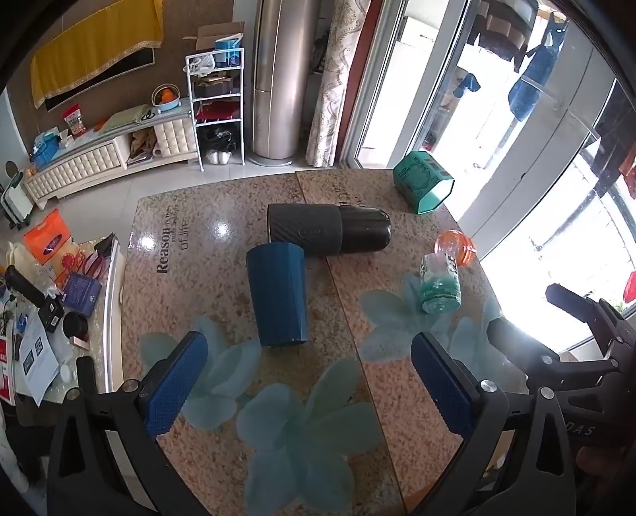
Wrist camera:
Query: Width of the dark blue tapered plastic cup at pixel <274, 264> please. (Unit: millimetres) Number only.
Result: 63
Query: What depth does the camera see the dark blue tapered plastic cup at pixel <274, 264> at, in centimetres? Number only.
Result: 27.6
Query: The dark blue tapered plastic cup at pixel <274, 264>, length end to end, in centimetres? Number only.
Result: 11.8
